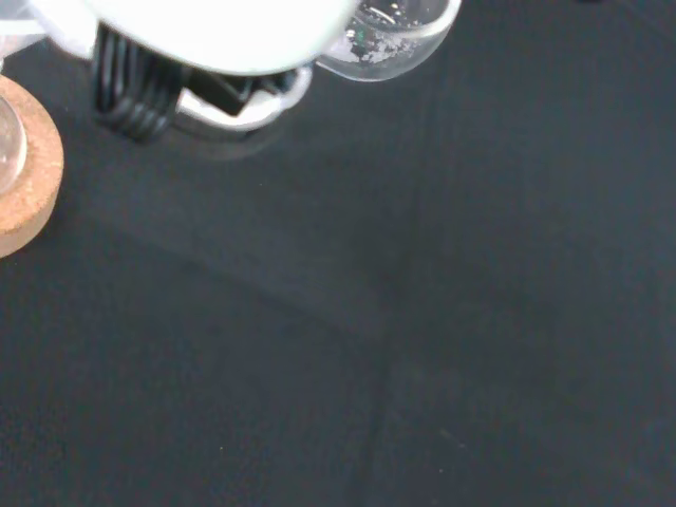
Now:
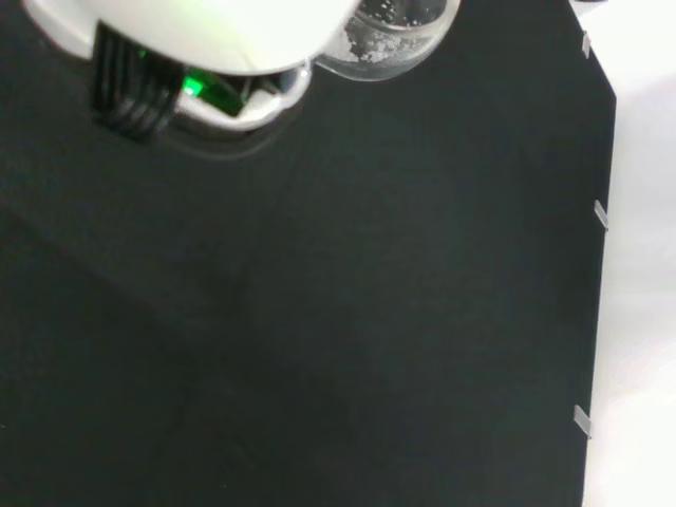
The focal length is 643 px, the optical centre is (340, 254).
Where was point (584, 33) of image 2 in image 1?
out of view
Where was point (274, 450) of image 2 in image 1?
[481, 427]
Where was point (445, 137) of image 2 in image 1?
[584, 64]
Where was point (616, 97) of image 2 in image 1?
out of view
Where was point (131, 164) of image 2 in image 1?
[271, 185]
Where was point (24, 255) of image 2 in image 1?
[201, 291]
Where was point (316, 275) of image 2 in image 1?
[478, 243]
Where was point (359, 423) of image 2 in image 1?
[567, 384]
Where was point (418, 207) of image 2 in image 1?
[573, 145]
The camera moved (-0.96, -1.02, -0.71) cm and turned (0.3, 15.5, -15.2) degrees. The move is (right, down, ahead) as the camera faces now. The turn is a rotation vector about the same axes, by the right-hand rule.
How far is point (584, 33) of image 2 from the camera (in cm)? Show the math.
In image 1: out of view, so can't triangulate
Estimated depth ≈ 94.7 cm
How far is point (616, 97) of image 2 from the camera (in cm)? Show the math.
In image 1: out of view, so can't triangulate
Estimated depth ≈ 99.1 cm
